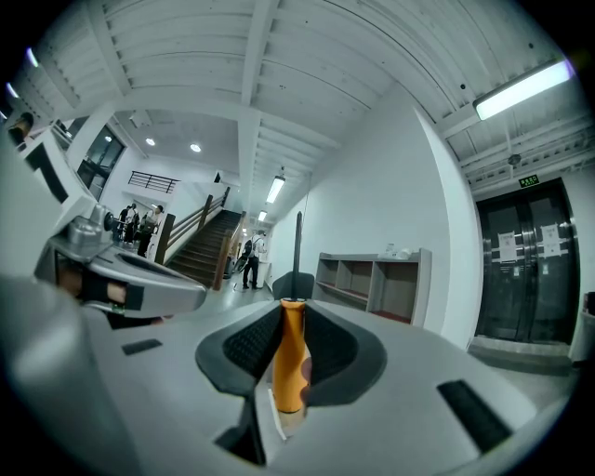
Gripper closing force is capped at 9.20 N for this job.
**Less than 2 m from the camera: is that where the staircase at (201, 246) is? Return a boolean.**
false

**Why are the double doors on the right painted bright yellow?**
They aren't yellow; they're dark.

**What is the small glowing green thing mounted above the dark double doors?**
An exit sign

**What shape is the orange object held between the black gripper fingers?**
Roughly cylindrical

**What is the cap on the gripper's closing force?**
9.20 N

